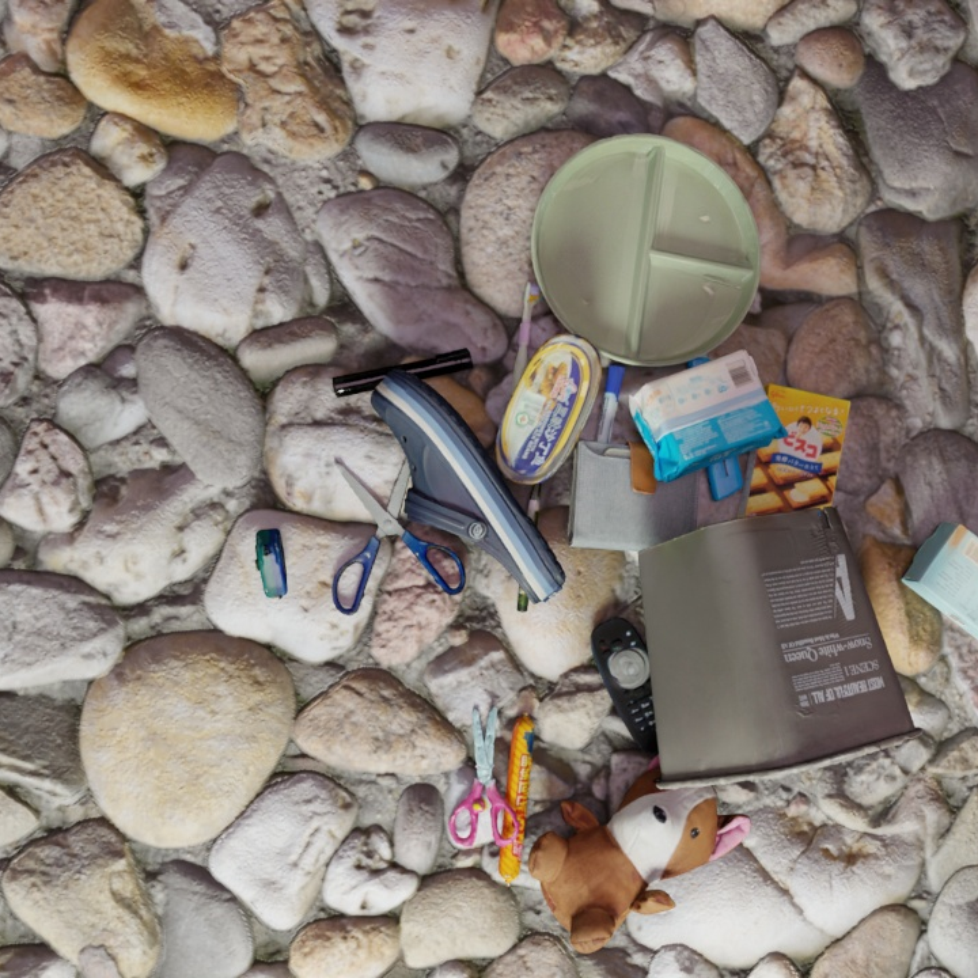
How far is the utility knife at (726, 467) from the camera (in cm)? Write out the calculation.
Opposite edges: (700, 356), (727, 498)
Actual size across the view ≈ 14.3 cm
Apparent size = √((727 - 700)² + (498 - 356)²) = 145 px
Focal length ≈ 1250 px
Depth = focal length × actual size / apparent size = 1250 × 14.3 / 145 = 123.3 cm
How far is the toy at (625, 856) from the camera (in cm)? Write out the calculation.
Opposite edges: (559, 924), (746, 817)
Actual size across the view ≈ 20.1 cm
Apparent size = √((746 - 559)² + (924 - 817)²) = 215 px
Depth = focal length × actual size / apparent size = 1250 × 20.1 / 215 = 116.9 cm
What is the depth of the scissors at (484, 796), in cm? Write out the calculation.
Opposite edges: (475, 707), (487, 844)
Actual size across the view ≈ 12.9 cm
Apparent size = √((487 - 475)² + (844 - 707)²) = 138 px
Depth = focal length × actual size / apparent size = 1250 × 12.9 / 138 = 116.8 cm
